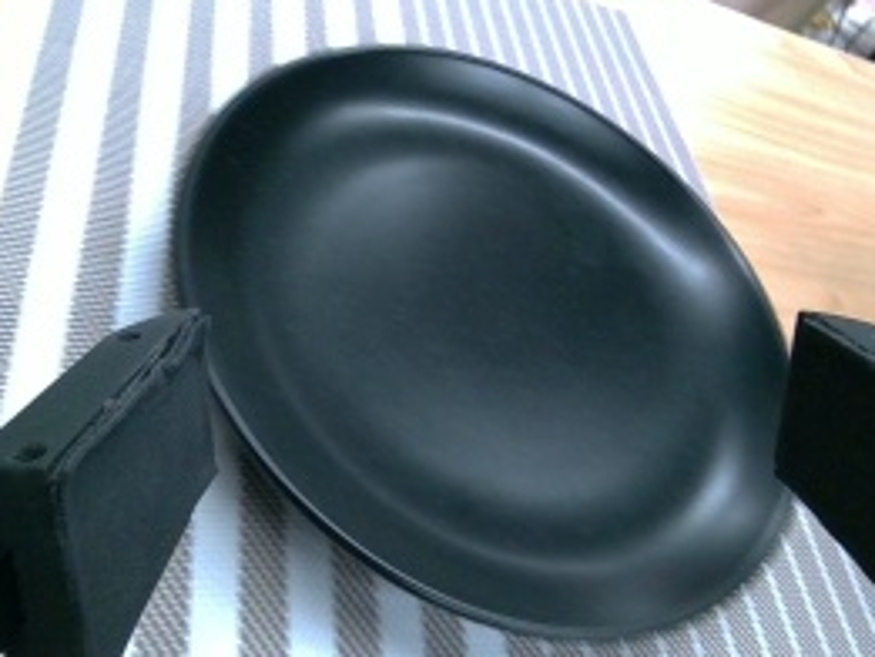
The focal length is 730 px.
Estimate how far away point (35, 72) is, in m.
0.229
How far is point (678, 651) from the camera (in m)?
0.206
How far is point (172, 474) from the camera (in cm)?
8.6
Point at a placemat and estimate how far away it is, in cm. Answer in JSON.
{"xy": [58, 159], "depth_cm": 21.5}
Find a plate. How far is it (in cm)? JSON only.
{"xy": [474, 336], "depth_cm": 23.8}
